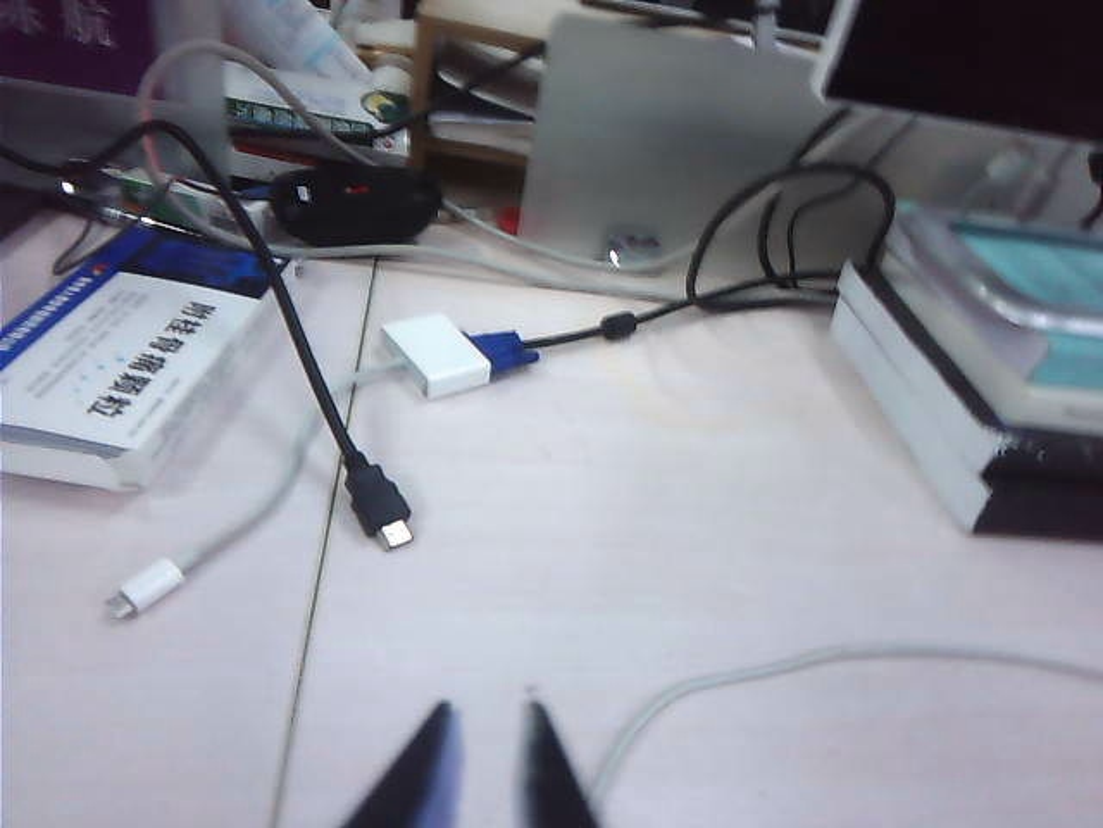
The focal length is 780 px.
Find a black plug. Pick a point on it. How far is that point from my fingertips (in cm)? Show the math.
Where the fingertips would meet: pixel (489, 729), depth ≈ 9.5 cm
Black plug: pixel (381, 508), depth ≈ 34.2 cm
Ahead = object depth − fingertip depth = 34.2 − 9.5 = 24.7 cm
Right of the fingertips ≈ -7.1 cm
Down from the fingertips ≈ 0.2 cm
Total distance = √(ahead² + right² + down²) = √(24.7² + (-7.1)² + 0.2²) = 25.7 cm
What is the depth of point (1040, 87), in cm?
37.5
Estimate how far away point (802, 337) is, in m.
0.568
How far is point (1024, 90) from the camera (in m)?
0.375
